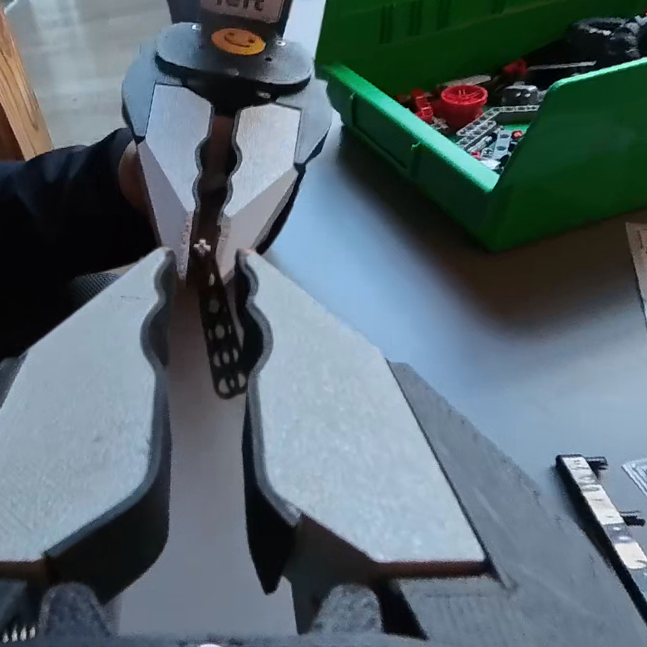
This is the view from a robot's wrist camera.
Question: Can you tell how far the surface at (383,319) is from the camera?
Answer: 29.6 cm

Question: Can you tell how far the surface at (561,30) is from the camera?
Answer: 48.2 cm

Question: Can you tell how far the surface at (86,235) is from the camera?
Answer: 32.8 cm

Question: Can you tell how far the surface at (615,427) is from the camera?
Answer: 25.6 cm

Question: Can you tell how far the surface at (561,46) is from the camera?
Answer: 47.8 cm

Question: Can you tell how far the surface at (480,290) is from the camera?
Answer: 31.1 cm

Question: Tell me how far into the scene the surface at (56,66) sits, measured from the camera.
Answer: 266.6 cm

